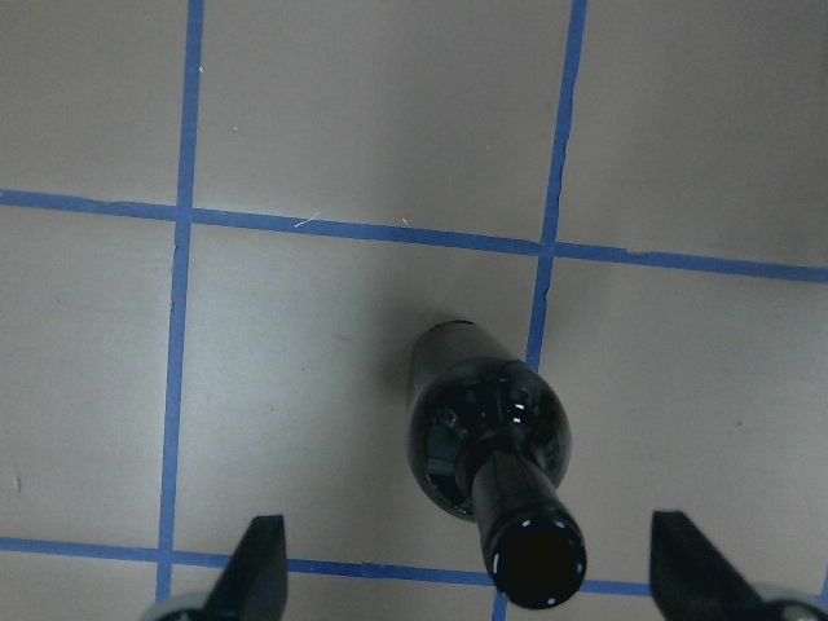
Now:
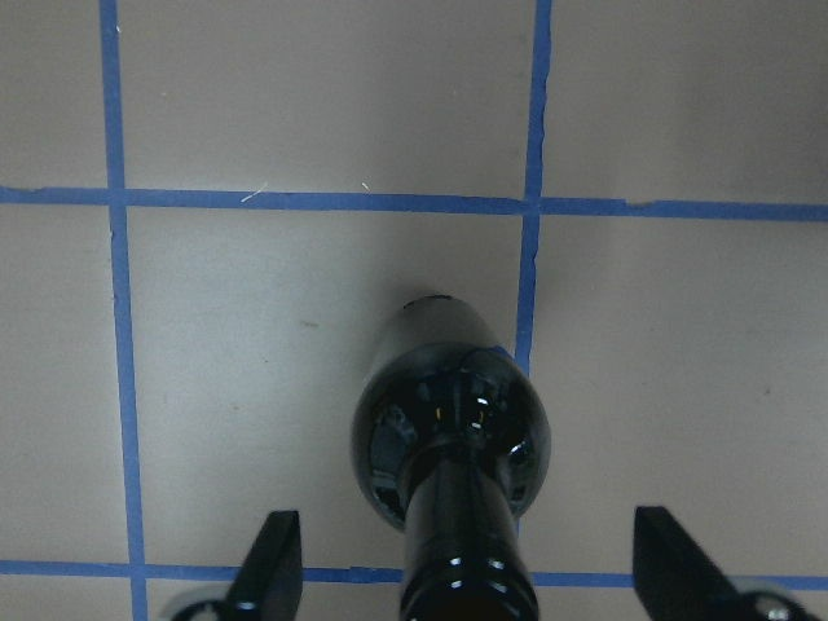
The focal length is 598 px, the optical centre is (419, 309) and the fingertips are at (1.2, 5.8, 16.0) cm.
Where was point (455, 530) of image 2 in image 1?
[517, 492]
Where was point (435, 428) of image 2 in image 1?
[483, 425]
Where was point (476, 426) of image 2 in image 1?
[517, 421]
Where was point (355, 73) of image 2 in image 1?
[403, 124]
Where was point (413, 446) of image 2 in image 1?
[467, 439]
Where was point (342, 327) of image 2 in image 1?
[373, 344]
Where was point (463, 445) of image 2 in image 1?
[509, 437]
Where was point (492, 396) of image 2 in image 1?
[527, 402]
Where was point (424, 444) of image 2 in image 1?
[477, 437]
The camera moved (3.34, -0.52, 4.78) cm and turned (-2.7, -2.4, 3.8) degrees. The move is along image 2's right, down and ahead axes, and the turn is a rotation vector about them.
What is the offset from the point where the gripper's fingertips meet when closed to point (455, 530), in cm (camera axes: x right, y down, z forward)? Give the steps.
Same point in image 1: (517, 492)
Lens distortion: small
Without the rotation = (517, 492) rotated by (2.7, 2.4, -3.8) degrees = (552, 455)
Disparity in x = 552 - 455 = 97 px
Pixels from centre = 552 - 419 = 133 px
Depth = (focal length × move right - pixels from centre × move ahead) / disparity = (598 × 3.34 - 133 × 4.78) / 97 = (1997.32 - 635.74) / 97 = 1361.58 / 97 = 14.0 cm
Right of the camera = (x - centre x) × depth / focal length = (455 - 419) × 14.0 / 598 = 0.8 cm
Down from the camera = (y - centre y) × depth / focal length = (530 - 309) × 14.0 / 598 = 5.2 cm
From the fingertips = (right, down, depth) - fingertips = (0.8, 5.2, 14.0) - (1.2, 5.8, 16.0) = (-0.4, -0.6, -2.0) cm
Would closing now pinch that exact spot? yes
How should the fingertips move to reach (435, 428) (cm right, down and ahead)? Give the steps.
Same point in image 1: (483, 425)
Lens distortion: small
Without the rotation = (483, 425) rotated by (2.7, 2.4, -3.8) degrees = (514, 391)
Disparity in x = 514 - 435 = 79 px
Pixels from centre = 514 - 419 = 95 px
Depth = (focal length × move right - pixels from centre × move ahead) / disparity = (598 × 3.34 - 95 × 4.78) / 79 = (1997.32 - 454.1) / 79 = 1543.22 / 79 = 19.5 cm
Right of the camera = (x - centre x) × depth / focal length = (435 - 419) × 19.5 / 598 = 0.5 cm
Down from the camera = (y - centre y) × depth / focal length = (428 - 309) × 19.5 / 598 = 3.9 cm
From the fingertips = (right, down, depth) - fingertips = (0.5, 3.9, 19.5) - (1.2, 5.8, 16.0) = (-0.7, -1.9, 3.5) cm
Would closing now pinch that exact spot? no
